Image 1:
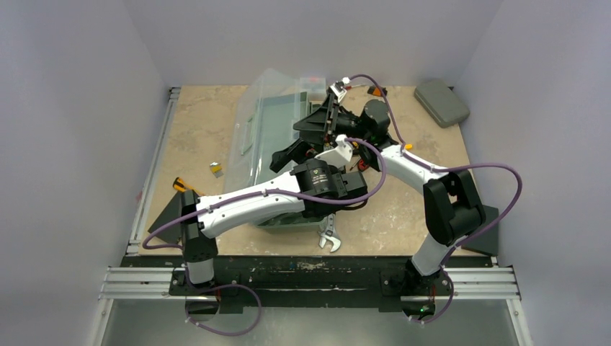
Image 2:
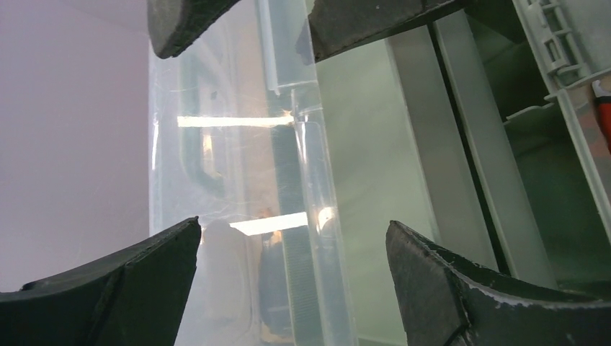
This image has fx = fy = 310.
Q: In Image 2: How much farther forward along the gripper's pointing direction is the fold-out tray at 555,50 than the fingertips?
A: 10 centimeters
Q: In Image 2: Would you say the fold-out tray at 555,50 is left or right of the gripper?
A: Right
